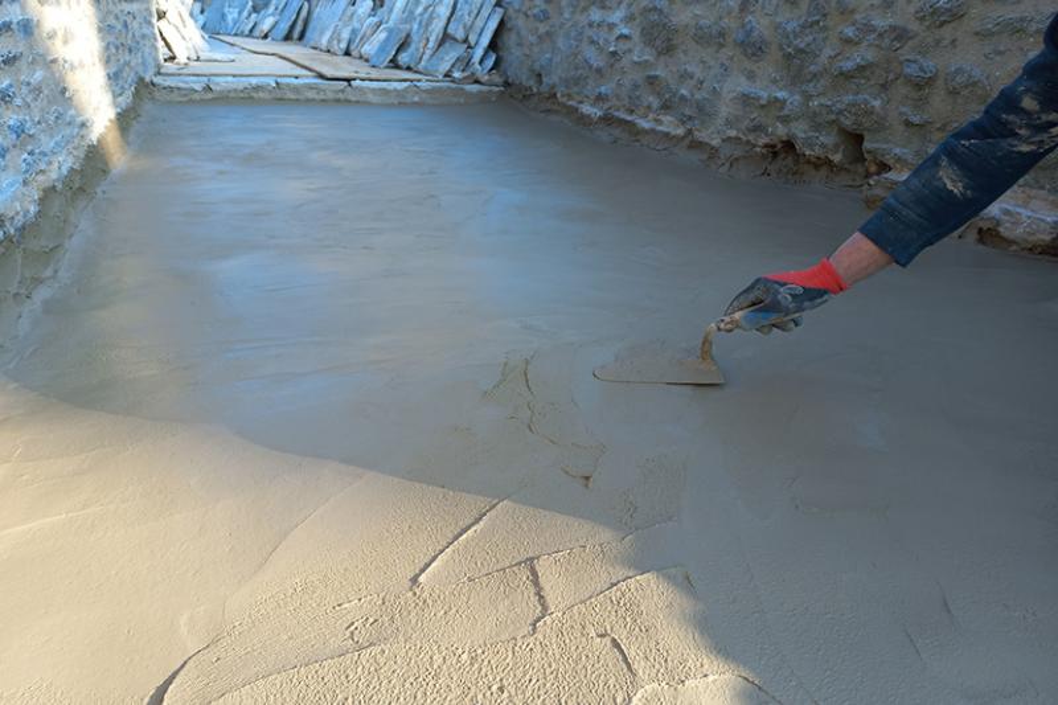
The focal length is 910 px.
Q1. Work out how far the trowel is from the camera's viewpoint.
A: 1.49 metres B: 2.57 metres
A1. A: 1.49 metres

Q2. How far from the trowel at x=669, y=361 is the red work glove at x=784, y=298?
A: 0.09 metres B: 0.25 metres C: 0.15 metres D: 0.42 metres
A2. B: 0.25 metres

